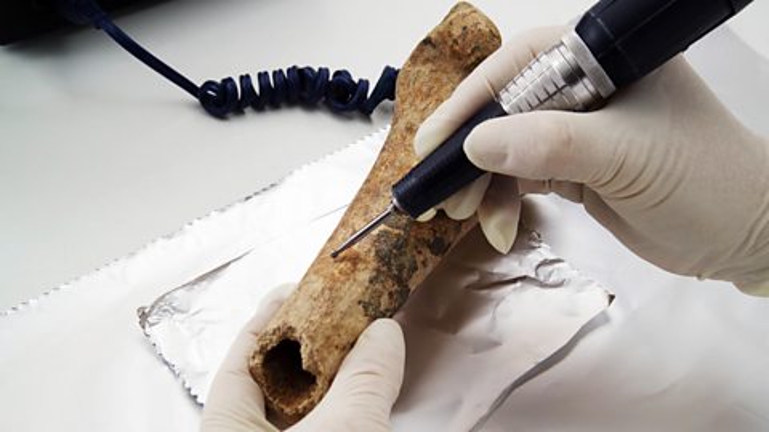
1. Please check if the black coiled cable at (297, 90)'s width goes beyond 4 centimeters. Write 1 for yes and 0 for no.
0
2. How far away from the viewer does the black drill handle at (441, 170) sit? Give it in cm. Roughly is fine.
It's roughly 43 centimeters from the lens.
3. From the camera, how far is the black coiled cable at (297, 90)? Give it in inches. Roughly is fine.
Maybe 24 inches.
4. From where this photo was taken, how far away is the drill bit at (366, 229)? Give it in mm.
455 millimeters, roughly.
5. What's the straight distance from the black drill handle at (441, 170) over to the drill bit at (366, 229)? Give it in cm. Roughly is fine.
I get 4 centimeters.
